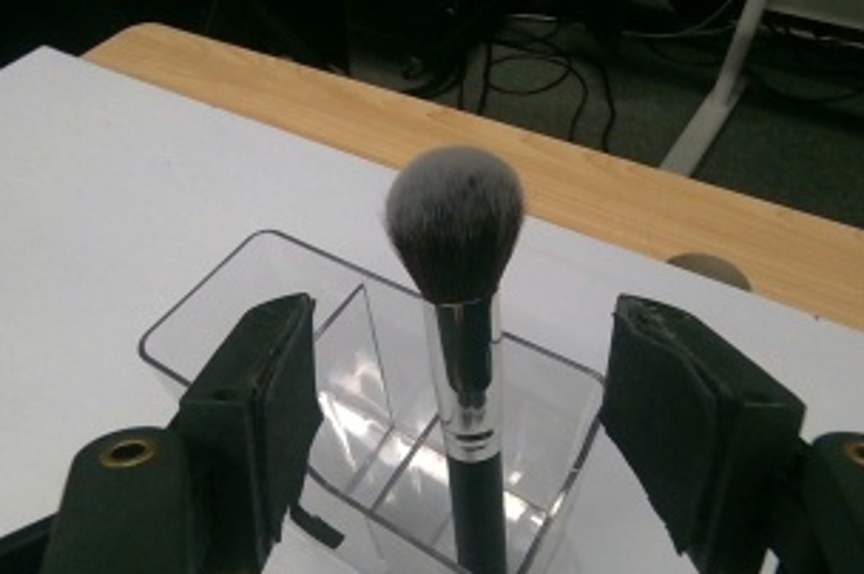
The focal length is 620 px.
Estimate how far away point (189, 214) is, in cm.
37.6
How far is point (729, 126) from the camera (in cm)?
151.7
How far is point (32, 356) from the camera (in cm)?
31.7
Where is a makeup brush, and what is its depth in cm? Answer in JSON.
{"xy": [453, 200], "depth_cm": 14.1}
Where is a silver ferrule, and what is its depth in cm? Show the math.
Location: (461, 322)
Edges: (436, 385), (501, 377)
Span in pixels = √((501 − 436)² + (385 − 377)²) = 65 px
Real span ≈ 1.8 cm
Distance from the camera = focal length × real span ÷ span in pixels = 620 × 1.8 ÷ 65 = 17.2 cm
